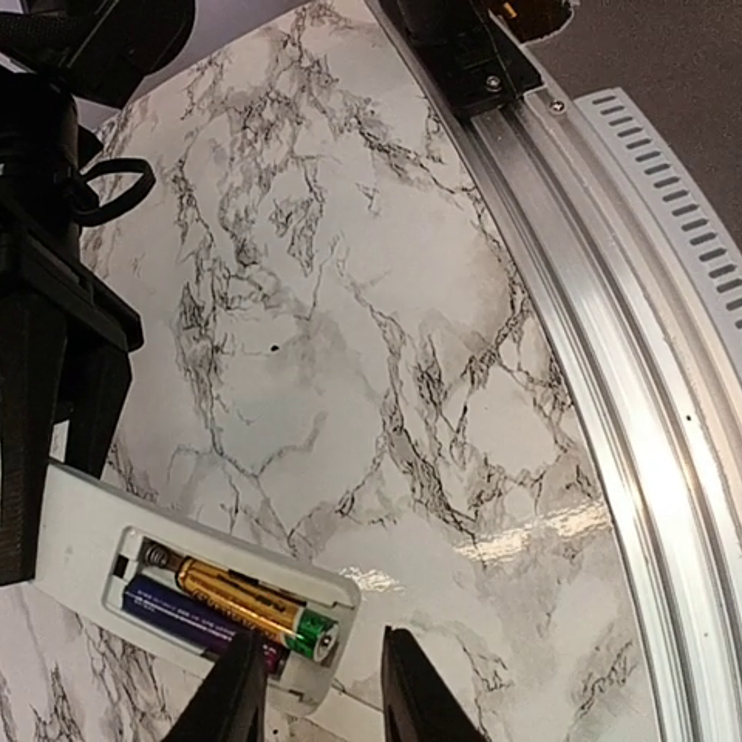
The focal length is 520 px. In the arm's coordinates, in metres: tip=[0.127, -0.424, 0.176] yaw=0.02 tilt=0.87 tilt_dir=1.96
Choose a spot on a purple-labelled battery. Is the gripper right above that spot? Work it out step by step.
Purple-labelled battery: at (150, 602)
Going straight down, the gripper lands at: (359, 640)
Gap right in the picture ≈ -0.049 m
Gap up in the picture ≈ 0.008 m
Picture right, in the arm's axes = (cos(yaw), sin(yaw)) = (cos(0.02), sin(0.02)) = (1.000, 0.020)
Picture up, in the arm's axes = (-sin(yaw), cos(yaw)) = (-0.020, 1.000)
Move = gap right × picture right + gap up × picture up = -0.049 × (1.000, 0.020) + 0.008 × (-0.020, 1.000) = (-0.049, 0.007) m
Target = tip + move = (0.127, -0.424) + (-0.049, 0.007) = (0.078, -0.417) m
Distance to move = √((-0.049)² + 0.007²) = 0.049 m
Lined up (within 0.02 m)? 0.049 ≥ 0.02, so no
